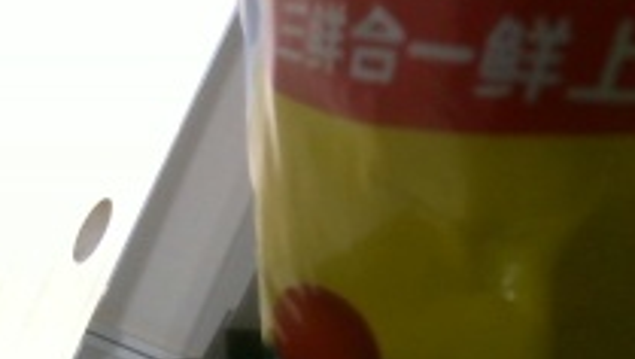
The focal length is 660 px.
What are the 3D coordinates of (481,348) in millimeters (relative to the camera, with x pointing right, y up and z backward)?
(15, -15, -56)

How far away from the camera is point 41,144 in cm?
35.5

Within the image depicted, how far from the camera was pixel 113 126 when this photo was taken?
1.437 ft

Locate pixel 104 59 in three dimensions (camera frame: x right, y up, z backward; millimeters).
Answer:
(-116, 66, -389)

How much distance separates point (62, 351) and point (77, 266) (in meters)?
0.08

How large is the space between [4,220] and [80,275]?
145mm

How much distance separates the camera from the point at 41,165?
14.30 inches

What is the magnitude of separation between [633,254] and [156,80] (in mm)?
457

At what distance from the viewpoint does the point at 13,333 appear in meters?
0.41

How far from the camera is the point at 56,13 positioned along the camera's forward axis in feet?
1.06

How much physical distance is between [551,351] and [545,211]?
1.2cm

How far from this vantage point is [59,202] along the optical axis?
40.2 centimetres

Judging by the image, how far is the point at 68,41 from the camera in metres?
0.34

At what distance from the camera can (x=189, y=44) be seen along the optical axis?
0.52 meters

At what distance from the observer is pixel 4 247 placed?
359mm

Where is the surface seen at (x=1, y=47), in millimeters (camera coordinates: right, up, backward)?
(-127, 53, -292)
